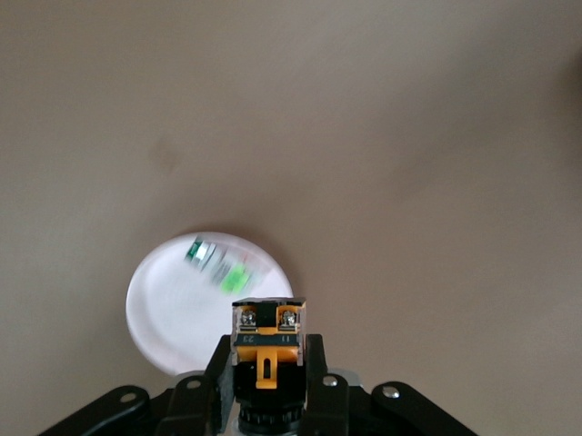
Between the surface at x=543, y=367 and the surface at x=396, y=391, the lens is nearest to the surface at x=396, y=391.
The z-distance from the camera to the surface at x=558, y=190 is 39.7 cm.
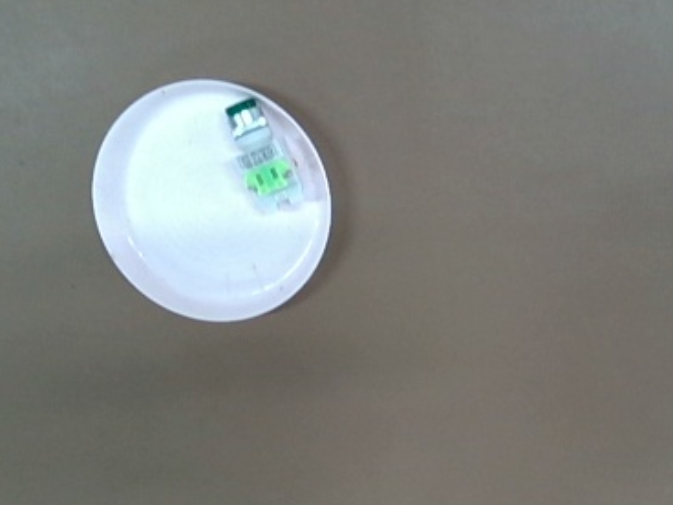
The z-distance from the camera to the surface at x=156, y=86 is 55.8 cm.
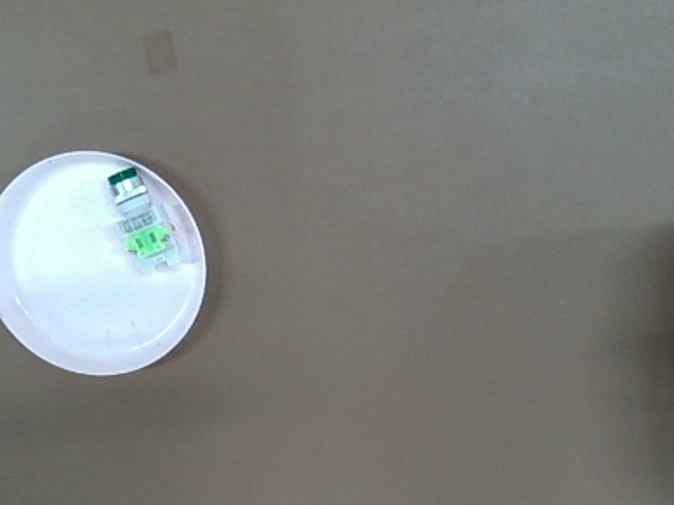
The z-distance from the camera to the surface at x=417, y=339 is 57.1 cm.
